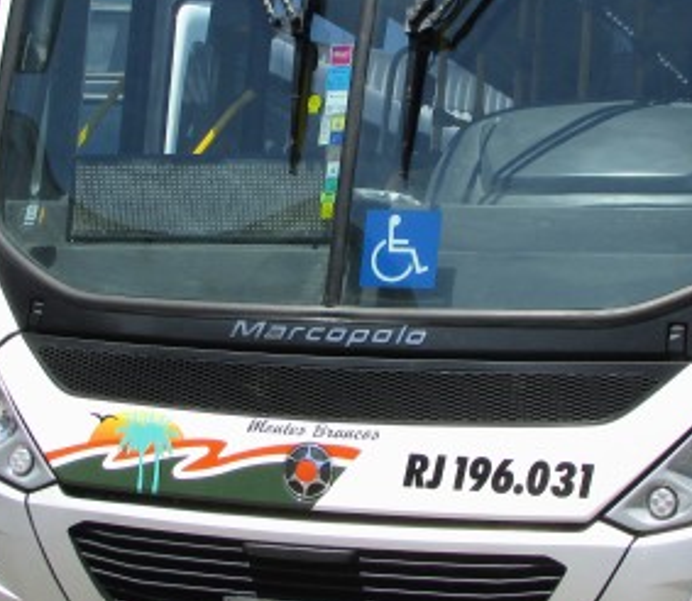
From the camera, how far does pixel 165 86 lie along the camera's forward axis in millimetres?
6892

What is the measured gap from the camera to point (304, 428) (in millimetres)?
6160

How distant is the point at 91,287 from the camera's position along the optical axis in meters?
6.56

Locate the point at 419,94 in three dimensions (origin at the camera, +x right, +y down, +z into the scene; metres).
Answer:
(0.21, -0.59, 6.35)

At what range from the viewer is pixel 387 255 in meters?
6.23

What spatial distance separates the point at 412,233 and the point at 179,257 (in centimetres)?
72

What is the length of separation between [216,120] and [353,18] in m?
0.55

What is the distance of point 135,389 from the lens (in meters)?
6.39

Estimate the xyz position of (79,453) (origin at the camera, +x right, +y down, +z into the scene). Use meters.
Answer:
(-0.76, 0.43, 6.39)

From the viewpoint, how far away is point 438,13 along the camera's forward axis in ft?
21.0

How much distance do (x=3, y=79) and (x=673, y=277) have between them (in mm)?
2348

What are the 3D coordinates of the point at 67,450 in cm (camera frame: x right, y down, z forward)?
(-80, 43, 641)

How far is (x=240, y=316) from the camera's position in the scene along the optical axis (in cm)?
630

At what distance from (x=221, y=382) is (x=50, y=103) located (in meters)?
1.23

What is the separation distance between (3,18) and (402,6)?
1.43 meters

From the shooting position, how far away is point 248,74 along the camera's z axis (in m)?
6.63

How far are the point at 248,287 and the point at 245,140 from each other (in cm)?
50

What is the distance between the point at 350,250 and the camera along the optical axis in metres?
6.29
